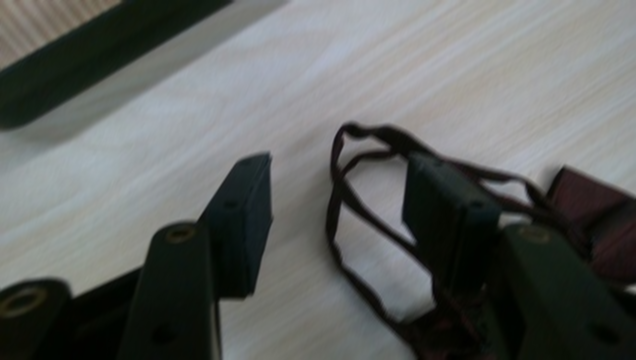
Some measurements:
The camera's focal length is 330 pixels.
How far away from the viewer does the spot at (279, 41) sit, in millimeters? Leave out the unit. 147
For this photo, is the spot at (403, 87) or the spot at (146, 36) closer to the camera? spot at (146, 36)
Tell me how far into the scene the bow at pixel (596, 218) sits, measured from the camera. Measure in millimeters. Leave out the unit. 157
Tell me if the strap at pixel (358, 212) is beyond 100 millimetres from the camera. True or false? True
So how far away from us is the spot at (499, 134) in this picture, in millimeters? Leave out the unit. 157
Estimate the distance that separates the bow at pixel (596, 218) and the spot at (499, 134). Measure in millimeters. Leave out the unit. 62
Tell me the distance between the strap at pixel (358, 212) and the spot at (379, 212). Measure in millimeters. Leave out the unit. 11
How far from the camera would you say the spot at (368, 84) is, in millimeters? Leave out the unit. 150
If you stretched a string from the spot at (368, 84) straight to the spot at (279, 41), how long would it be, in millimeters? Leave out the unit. 45
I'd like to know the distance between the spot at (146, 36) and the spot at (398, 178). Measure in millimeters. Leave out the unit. 122
